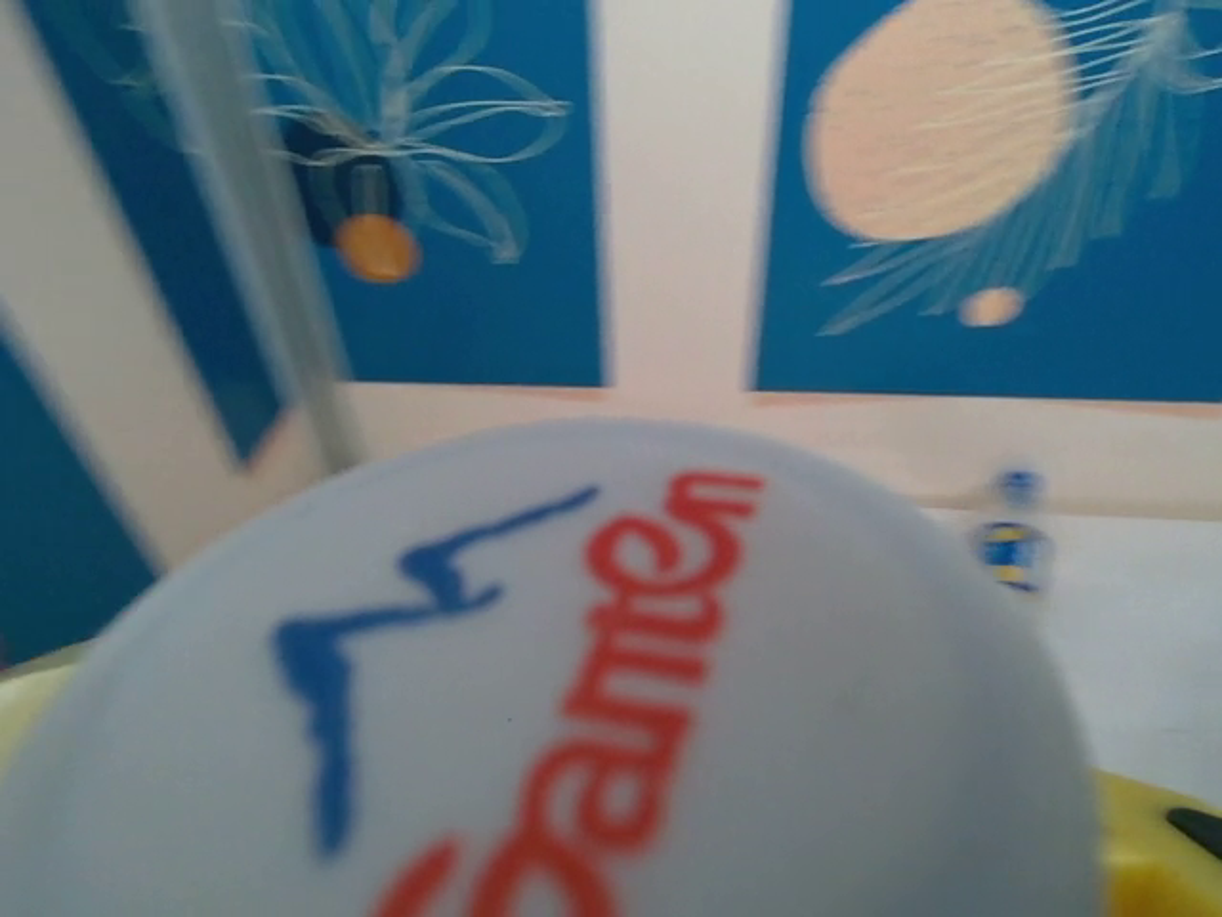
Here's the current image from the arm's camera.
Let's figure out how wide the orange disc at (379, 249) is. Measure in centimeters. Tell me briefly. Looks like 6.8 centimetres.
